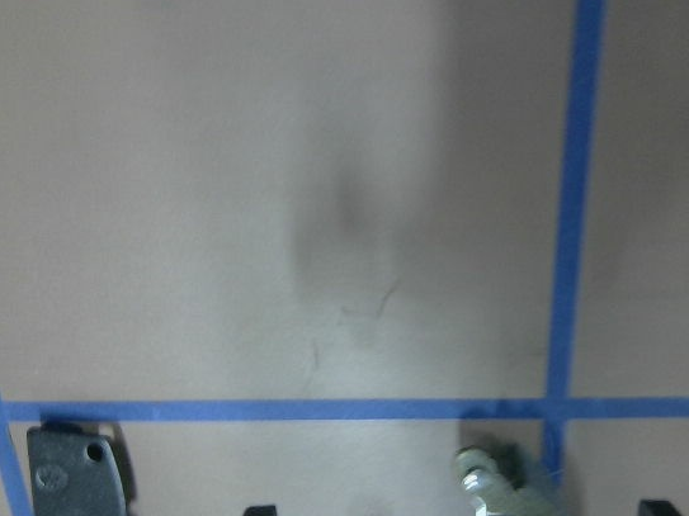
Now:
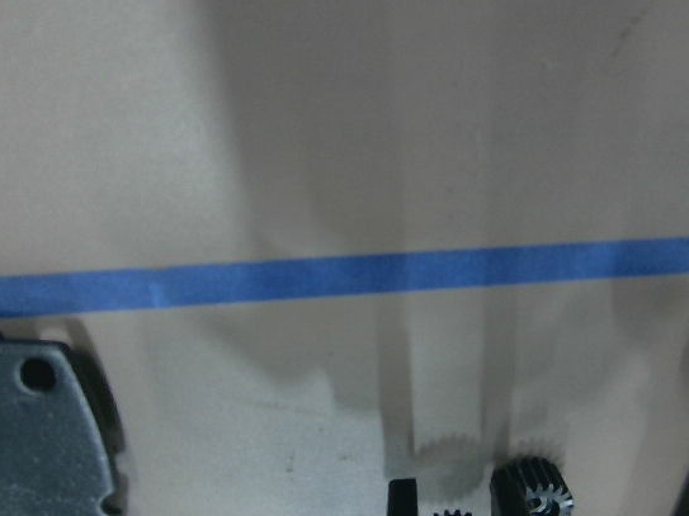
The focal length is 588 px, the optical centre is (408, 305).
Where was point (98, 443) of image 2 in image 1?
[120, 490]
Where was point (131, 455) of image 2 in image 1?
[140, 502]
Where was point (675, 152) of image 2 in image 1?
[425, 355]
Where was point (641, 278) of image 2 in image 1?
[420, 421]
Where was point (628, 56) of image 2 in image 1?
[387, 309]
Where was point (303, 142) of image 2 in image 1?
[227, 346]
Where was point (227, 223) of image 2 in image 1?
[191, 382]
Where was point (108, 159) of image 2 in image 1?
[137, 350]
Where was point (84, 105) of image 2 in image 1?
[128, 328]
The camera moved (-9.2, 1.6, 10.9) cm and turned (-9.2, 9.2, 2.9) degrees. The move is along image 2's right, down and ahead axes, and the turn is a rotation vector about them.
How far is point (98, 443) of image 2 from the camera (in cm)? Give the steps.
Same point in image 1: (120, 490)
Lens distortion: small
Corrected for the turn = (120, 490) rotated by (9.2, -9.2, -2.9) degrees = (15, 420)
Parallax in x = 15 − 98 = -83 px
Pixels from centre = 15 − 408 = -393 px
Depth = (focal length × move right − pixels from centre × move ahead) ÷ parallax = (588 × (-9.2) − (-393) × 10.9) ÷ (-83) = (-5409.6 − (-4283.7)) ÷ (-83) = -1125.9 ÷ (-83) = 13.6 cm
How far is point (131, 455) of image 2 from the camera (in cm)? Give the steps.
Same point in image 1: (140, 502)
Lens distortion: small
Corrected for the turn = (140, 502) rotated by (9.2, -9.2, -2.9) degrees = (40, 430)
Parallax in x = 40 − 131 = -91 px
Pixels from centre = 40 − 408 = -368 px
Depth = (focal length × move right − pixels from centre × move ahead) ÷ parallax = (588 × (-9.2) − (-368) × 10.9) ÷ (-91) = (-5409.6 − (-4011.2)) ÷ (-91) = -1398.4 ÷ (-91) = 15.4 cm
